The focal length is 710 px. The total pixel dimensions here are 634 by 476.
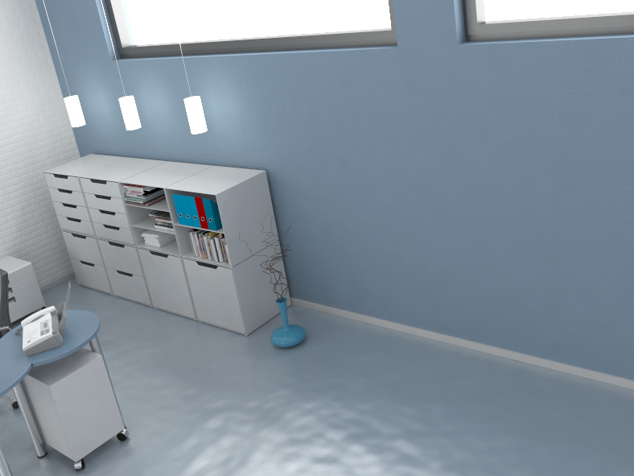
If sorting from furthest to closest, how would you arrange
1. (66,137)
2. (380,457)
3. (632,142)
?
(66,137) > (380,457) > (632,142)

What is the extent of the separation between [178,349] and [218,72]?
2.10 m

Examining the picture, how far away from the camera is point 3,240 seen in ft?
21.3

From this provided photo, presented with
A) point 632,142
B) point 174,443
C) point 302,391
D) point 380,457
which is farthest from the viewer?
point 302,391

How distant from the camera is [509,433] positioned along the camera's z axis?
3958 millimetres

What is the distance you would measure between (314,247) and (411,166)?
3.89 feet

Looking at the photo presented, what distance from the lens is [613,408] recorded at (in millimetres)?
4015

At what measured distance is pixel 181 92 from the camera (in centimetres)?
565

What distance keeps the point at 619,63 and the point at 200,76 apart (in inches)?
121

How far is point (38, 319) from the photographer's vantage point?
14.1 feet

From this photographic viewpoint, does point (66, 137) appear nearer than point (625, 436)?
No

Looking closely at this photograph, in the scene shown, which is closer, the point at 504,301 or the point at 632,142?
the point at 632,142

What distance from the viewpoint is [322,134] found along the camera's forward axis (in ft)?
16.0

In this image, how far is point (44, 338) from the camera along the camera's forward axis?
4.05 metres

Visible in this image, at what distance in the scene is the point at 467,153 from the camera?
423 cm

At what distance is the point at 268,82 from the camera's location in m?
5.02

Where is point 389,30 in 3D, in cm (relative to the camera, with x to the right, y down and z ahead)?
(44, -127, 434)

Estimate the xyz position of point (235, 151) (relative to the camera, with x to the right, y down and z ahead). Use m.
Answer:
(-0.63, -0.67, 5.52)

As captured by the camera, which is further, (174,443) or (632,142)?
(174,443)

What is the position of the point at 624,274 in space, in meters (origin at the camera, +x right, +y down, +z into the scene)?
(1.68, 0.20, 3.91)

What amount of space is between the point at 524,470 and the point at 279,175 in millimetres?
2686

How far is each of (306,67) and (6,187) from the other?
3300mm

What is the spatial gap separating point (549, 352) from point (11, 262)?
4.56 meters
